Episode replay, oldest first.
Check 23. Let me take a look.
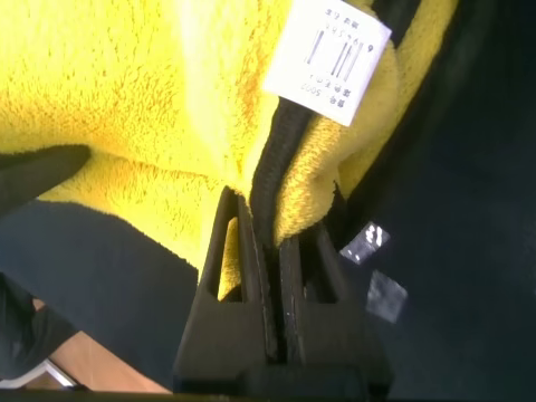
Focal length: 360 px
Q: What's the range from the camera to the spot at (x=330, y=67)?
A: 0.081 m.
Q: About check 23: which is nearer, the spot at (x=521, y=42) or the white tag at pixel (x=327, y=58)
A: The white tag at pixel (x=327, y=58).
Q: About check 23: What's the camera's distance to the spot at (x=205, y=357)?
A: 0.062 m.
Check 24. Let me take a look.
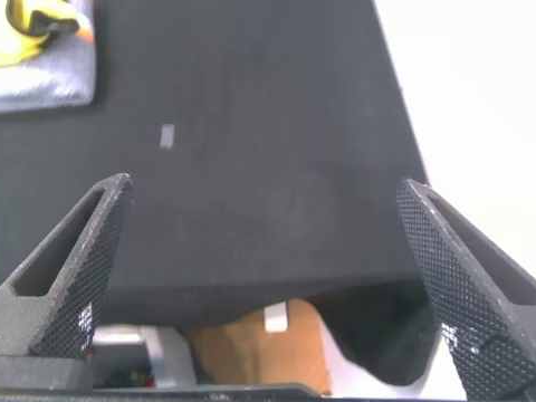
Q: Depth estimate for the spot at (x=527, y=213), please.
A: 0.398 m.
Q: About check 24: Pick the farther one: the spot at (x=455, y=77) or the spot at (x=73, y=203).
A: The spot at (x=455, y=77).
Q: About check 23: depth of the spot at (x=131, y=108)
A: 0.109 m.
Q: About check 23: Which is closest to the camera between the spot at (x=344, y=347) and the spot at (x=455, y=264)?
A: The spot at (x=344, y=347).
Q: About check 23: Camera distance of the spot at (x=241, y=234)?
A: 0.091 m.
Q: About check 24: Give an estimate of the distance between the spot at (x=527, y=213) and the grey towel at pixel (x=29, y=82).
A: 0.566 m.
